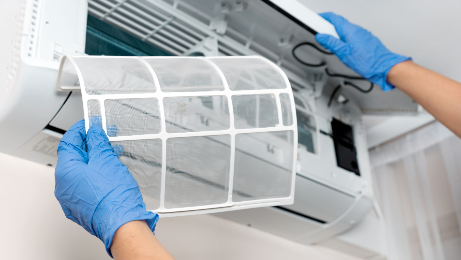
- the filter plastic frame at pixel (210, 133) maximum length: 0.34 m
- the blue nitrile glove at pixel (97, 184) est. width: 0.09 m
